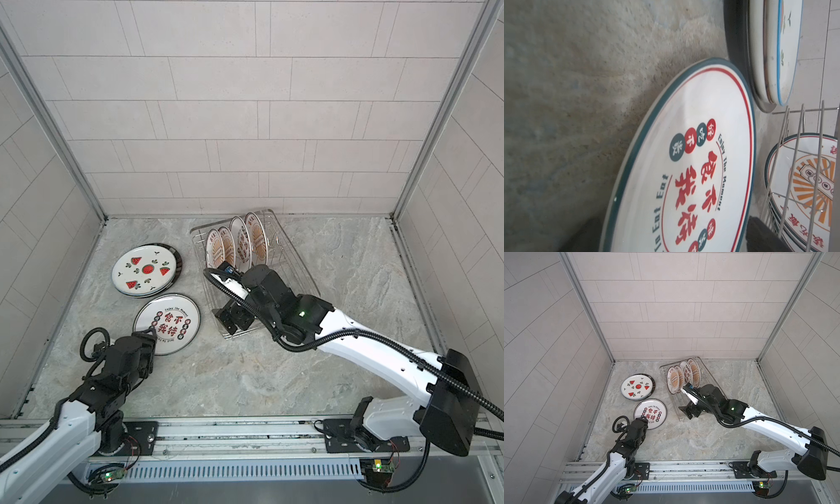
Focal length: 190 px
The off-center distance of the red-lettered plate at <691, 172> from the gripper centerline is 1.5 centimeters right.
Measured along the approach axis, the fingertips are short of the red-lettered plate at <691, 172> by 5.7 centimeters.
